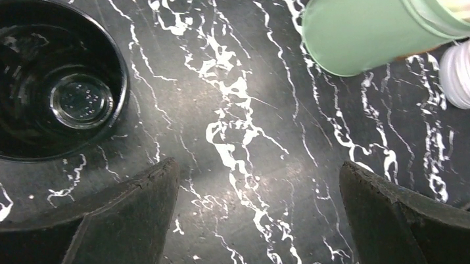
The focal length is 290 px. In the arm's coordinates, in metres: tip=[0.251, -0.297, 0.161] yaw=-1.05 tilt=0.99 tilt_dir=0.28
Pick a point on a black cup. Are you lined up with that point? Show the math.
Black cup: pixel (52, 80)
Going straight down, the gripper lands at: (212, 158)
Gap right in the image ~ -0.131 m
Gap up in the image ~ 0.063 m
Image right, in the arm's axes = (cos(yaw), sin(yaw)) = (cos(-1.05), sin(-1.05)) = (0.498, -0.867)
Image up, in the arm's axes = (-sin(yaw), cos(yaw)) = (0.867, 0.498)
Move = gap right * image right + gap up * image up = -0.131 * (0.498, -0.867) + 0.063 * (0.867, 0.498) = (-0.011, 0.145) m
New position = tip + move = (0.251, -0.297) + (-0.011, 0.145) = (0.240, -0.152) m
Distance to move = sqrt((-0.011)**2 + 0.145**2) = 0.145 m
Lined up (within 0.02 m)? 0.145 >= 0.02, so no
